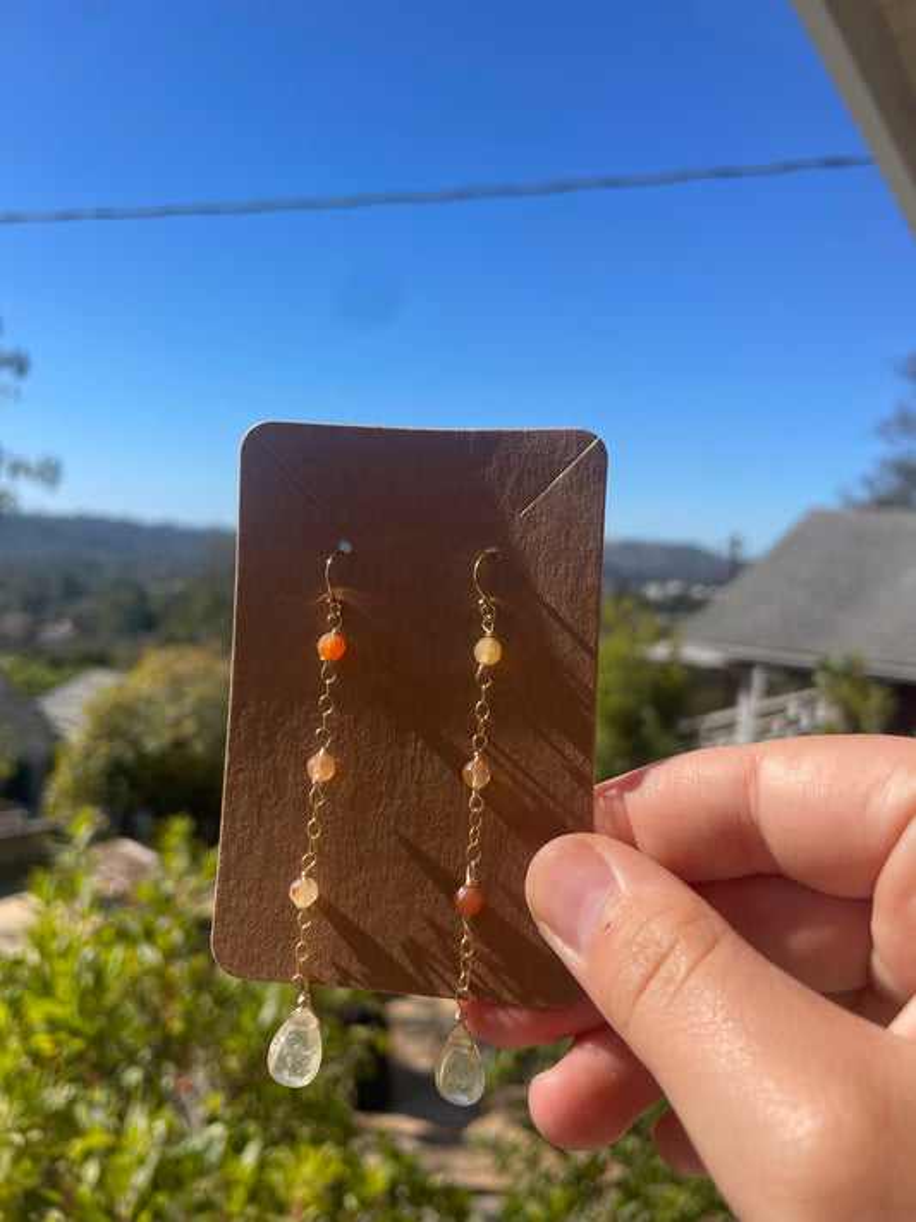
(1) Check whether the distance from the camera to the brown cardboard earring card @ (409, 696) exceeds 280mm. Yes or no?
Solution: No
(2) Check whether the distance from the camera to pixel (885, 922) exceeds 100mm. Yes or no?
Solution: Yes
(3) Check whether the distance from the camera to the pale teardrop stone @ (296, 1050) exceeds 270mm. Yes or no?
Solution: No
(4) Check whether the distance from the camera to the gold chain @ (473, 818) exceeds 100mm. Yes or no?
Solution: Yes
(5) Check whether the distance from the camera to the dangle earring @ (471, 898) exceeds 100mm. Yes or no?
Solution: Yes
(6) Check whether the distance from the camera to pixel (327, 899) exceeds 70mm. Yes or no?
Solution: Yes
